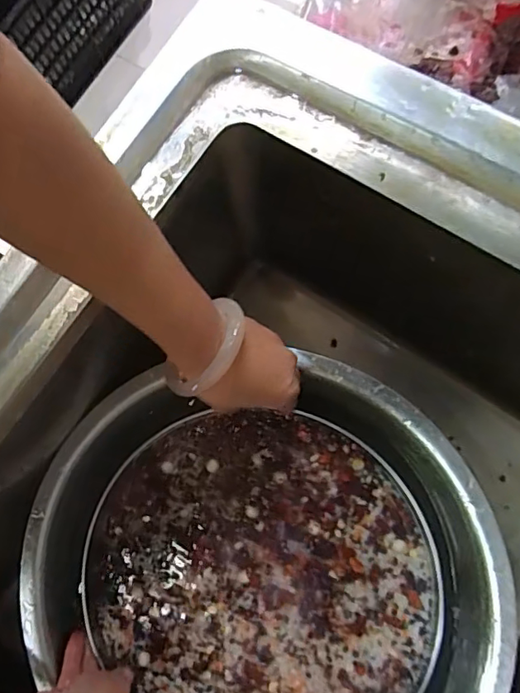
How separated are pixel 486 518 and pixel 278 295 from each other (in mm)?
285

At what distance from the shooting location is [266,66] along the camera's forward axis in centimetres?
37.7

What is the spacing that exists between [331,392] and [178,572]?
0.207 meters

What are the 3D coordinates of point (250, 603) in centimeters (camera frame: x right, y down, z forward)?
(-1.2, 22.3, 45.3)

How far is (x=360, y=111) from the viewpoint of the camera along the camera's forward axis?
1.186 feet

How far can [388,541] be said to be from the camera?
466 mm

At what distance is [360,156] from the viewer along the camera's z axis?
1.169ft

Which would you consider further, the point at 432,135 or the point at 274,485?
the point at 274,485

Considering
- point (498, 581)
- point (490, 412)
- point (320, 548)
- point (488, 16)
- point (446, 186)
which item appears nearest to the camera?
point (446, 186)

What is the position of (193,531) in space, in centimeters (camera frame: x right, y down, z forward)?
(-6.3, 16.8, 46.9)

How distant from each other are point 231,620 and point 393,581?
0.141 meters

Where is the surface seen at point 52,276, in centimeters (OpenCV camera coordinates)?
(-14.4, -4.7, 35.3)

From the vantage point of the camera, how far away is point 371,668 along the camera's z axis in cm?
44.2

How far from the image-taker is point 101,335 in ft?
1.300

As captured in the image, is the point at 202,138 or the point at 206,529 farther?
the point at 206,529

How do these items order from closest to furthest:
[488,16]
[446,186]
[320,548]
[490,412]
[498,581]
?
[446,186]
[498,581]
[320,548]
[490,412]
[488,16]

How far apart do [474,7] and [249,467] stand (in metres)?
0.521

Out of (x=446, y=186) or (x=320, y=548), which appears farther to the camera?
(x=320, y=548)

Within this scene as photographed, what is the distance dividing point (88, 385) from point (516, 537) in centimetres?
40.2

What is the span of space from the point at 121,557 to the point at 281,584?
14.3 cm

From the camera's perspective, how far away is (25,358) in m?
0.341

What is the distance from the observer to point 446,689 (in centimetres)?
41.6

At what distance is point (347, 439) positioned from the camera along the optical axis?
0.478 m
